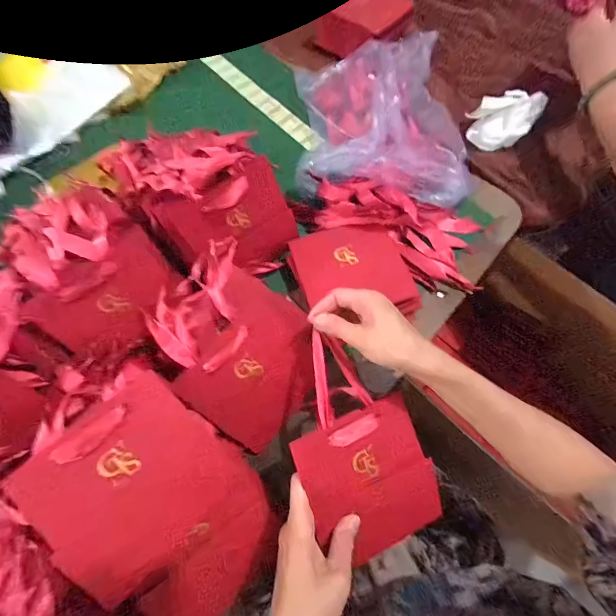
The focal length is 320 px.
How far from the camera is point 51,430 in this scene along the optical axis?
0.285 metres

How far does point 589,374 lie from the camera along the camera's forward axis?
25.92 inches

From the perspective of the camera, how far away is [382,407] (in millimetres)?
339

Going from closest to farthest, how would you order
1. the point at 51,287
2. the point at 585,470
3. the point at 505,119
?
the point at 585,470, the point at 51,287, the point at 505,119

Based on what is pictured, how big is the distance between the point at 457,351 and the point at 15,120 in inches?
36.48

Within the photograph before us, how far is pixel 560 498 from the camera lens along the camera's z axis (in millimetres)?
311

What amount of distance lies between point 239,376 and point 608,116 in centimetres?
62.4

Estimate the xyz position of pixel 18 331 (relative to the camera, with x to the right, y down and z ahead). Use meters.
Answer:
(-0.315, 0.026, 0.342)

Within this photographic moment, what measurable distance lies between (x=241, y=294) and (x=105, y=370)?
17.6 cm

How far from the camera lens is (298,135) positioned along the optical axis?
55.6 centimetres

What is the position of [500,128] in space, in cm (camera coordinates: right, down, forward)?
(33.0, -30.8, 54.0)

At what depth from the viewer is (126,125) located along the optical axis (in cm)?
58.5

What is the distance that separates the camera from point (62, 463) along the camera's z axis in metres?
0.271

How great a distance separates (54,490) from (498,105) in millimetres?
778

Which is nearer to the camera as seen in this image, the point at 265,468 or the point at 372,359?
the point at 372,359

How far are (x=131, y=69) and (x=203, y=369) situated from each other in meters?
0.630

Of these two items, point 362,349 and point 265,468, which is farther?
point 265,468

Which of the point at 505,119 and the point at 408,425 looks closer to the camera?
the point at 408,425

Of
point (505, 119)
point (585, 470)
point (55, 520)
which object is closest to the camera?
point (55, 520)

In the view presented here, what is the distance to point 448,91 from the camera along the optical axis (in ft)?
2.142

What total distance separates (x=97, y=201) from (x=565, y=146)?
741 millimetres

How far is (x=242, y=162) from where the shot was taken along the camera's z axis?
386 millimetres

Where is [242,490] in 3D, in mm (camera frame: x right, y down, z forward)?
(-73, 203, 351)
